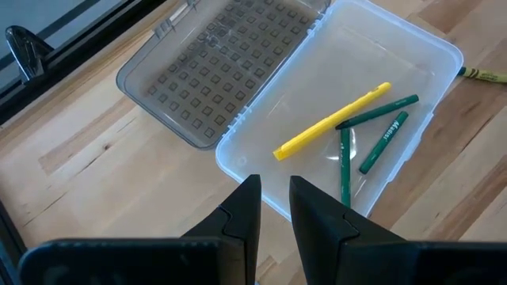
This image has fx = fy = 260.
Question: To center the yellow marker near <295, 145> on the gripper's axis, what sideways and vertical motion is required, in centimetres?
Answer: right: 2.7 centimetres; down: 2.8 centimetres

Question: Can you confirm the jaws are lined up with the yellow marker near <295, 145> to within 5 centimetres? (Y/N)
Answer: Y

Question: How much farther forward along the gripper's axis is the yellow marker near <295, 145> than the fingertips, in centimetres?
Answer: 13.2 centimetres

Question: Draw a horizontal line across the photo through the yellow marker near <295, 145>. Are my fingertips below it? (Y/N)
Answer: Y

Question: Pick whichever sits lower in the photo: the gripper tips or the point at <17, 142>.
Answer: the gripper tips

